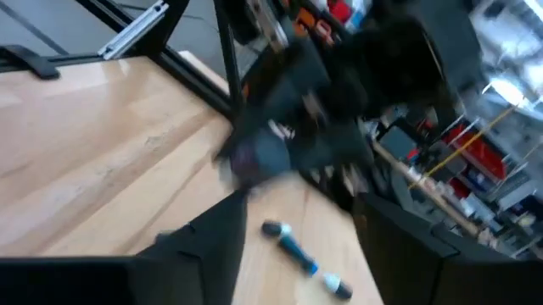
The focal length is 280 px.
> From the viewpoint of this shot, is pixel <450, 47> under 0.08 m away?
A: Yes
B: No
B: No
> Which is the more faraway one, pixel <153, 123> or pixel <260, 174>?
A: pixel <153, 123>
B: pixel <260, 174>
A: pixel <153, 123>
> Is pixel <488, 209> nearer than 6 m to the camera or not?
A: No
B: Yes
B: Yes
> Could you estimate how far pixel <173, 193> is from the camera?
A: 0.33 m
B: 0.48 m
A: 0.33 m
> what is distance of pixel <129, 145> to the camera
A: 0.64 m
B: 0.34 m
B: 0.34 m
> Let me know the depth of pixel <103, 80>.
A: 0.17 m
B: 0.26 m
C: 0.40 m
C: 0.40 m
